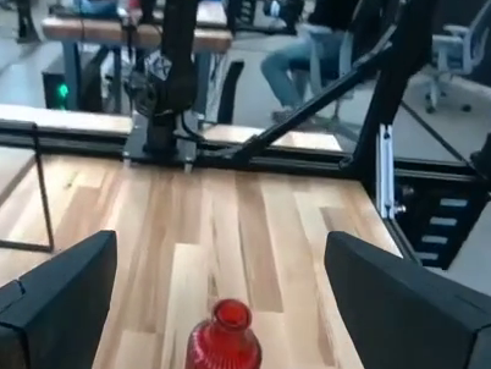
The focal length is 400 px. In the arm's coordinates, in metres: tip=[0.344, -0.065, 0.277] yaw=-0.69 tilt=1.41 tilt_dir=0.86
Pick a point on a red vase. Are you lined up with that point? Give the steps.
Red vase: at (225, 348)
Spot straight below the gripper: below the image
Offset right in the image: about 0.027 m
Offset up in the image: about 0.107 m
Image right, in the arm's axes = (cos(yaw), sin(yaw)) = (cos(-0.69), sin(-0.69)) = (0.771, -0.637)
Image up, in the arm's axes = (-sin(yaw), cos(yaw)) = (0.637, 0.771)
Move = offset right * image right + offset up * image up = 0.027 * (0.771, -0.637) + 0.107 * (0.637, 0.771) = (0.089, 0.065) m
Target = tip + move = (0.344, -0.065) + (0.089, 0.065) = (0.433, 0.000) m
Distance to move = sqrt(0.089^2 + 0.065^2) = 0.110 m
Lined up (within 0.02 m)? 0.110 >= 0.02, so no
